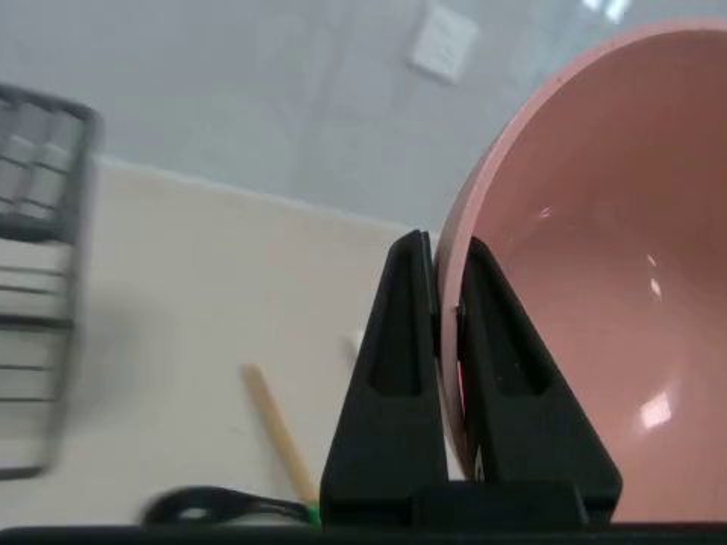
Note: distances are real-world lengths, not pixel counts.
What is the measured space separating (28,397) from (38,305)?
112 mm

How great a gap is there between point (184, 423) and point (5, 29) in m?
0.535

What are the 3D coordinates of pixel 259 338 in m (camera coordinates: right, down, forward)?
(-0.110, 0.071, 0.546)

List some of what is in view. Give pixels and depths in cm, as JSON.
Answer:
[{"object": "bowl", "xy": [679, 273], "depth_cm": 15.2}]

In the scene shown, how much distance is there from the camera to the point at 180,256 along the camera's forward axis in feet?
2.032

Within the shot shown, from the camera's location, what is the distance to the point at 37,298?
484mm

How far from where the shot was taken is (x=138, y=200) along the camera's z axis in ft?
2.279

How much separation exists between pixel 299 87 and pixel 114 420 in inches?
20.38

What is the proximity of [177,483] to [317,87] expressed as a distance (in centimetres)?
56.7

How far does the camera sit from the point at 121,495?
35.9cm

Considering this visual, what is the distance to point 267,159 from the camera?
0.788 metres

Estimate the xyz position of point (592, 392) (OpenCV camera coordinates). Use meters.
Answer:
(0.072, 0.038, 0.148)

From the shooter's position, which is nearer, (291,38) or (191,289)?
(191,289)

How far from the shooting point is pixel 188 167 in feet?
2.518

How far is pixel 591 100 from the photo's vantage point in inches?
4.62

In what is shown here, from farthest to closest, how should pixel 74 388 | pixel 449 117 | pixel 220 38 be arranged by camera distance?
pixel 449 117 → pixel 220 38 → pixel 74 388

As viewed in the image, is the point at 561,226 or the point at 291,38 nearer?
the point at 561,226

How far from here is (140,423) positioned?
413 mm
